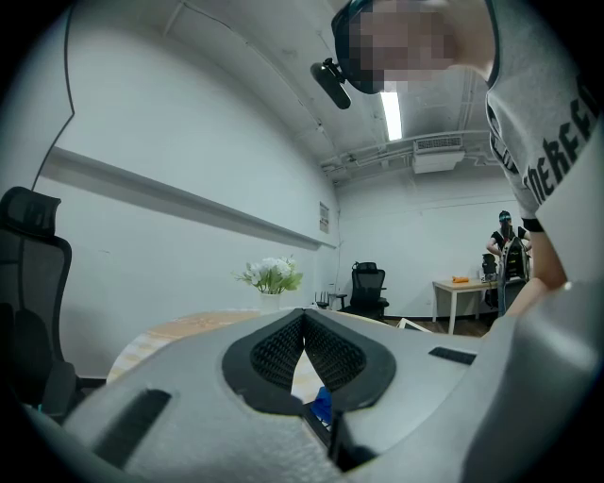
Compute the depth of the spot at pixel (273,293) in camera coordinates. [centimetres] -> Approximately 36.7 centimetres.
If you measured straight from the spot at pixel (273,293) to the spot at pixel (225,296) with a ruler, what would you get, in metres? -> Best guess: 1.052 metres.
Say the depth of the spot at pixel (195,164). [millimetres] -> The camera is 850 millimetres from the spot at pixel (195,164).
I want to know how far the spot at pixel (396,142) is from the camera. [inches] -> Close to 77.7 inches.
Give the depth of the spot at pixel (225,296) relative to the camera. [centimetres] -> 114.2 centimetres.
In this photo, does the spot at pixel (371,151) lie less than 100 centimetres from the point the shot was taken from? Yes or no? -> No.
